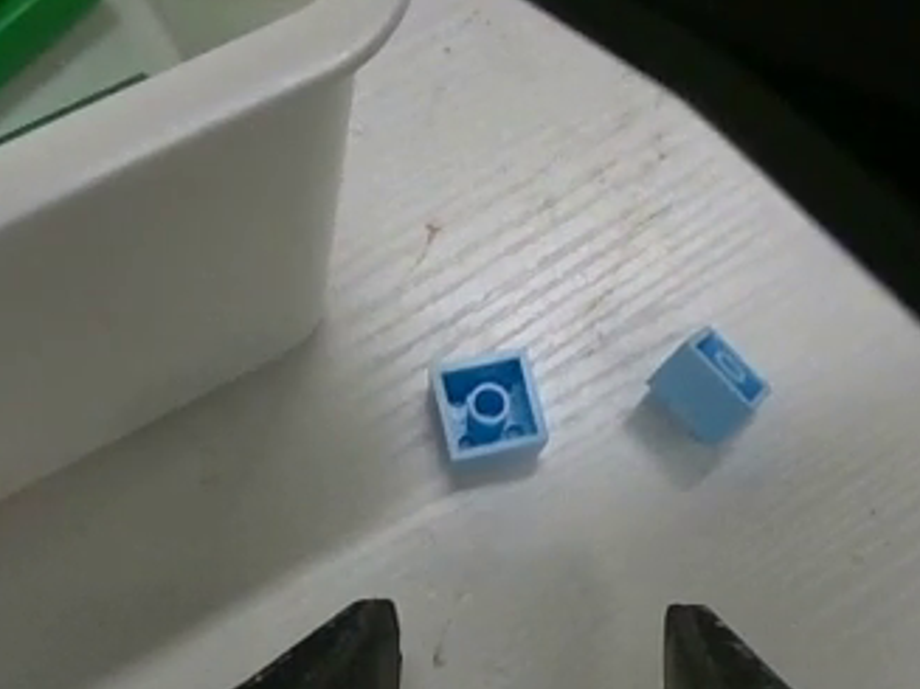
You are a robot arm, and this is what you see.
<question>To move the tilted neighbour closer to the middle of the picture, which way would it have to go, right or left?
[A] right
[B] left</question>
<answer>[B] left</answer>
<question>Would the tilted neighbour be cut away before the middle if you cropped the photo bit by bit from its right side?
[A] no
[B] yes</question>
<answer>[B] yes</answer>
